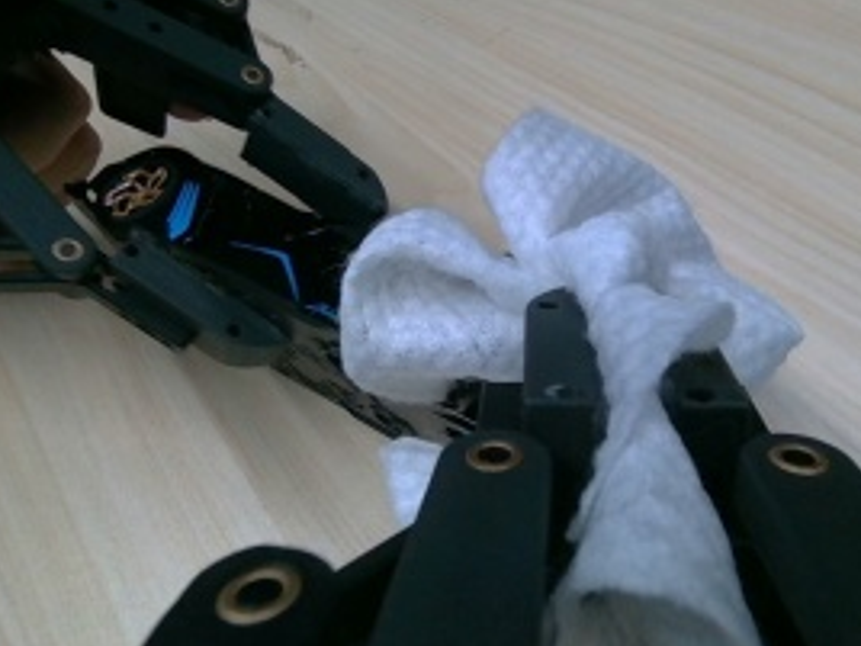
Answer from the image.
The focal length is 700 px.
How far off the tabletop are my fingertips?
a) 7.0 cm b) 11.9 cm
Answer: a
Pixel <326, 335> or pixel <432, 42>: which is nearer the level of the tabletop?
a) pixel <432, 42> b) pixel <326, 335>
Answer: a
